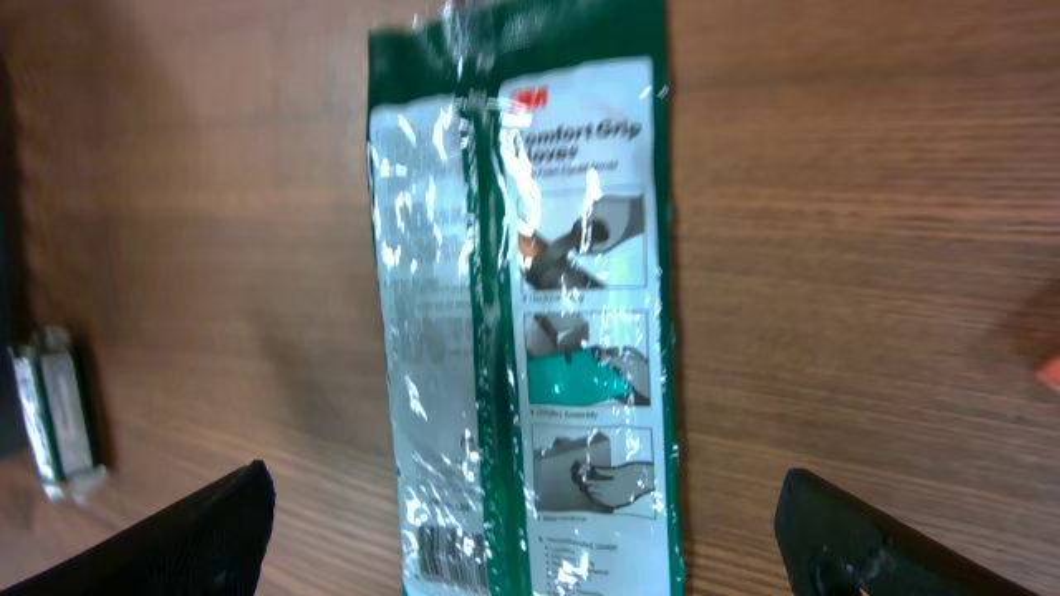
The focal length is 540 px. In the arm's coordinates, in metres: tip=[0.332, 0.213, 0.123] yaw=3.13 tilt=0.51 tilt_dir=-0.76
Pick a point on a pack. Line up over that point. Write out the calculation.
Pack: pixel (520, 85)
Going straight down, the gripper lands at: (650, 358)
Gap right in the image ≈ -0.056 m
Gap up in the image ≈ 0.110 m
Image right, in the arm's axes = (cos(yaw), sin(yaw)) = (cos(3.13), sin(3.13)) = (-1.000, 0.012)
Image up, in the arm's axes = (-sin(yaw), cos(yaw)) = (-0.012, -1.000)
Move = gap right * image right + gap up * image up = -0.056 * (-1.000, 0.012) + 0.110 * (-0.012, -1.000) = (0.055, -0.111) m
Goal = tip + move = (0.332, 0.213) + (0.055, -0.111) = (0.387, 0.102) m
Distance to move = sqrt(0.055^2 + (-0.111)^2) = 0.124 m
Already lined up (within 0.02 m)? 0.124 >= 0.02, so no
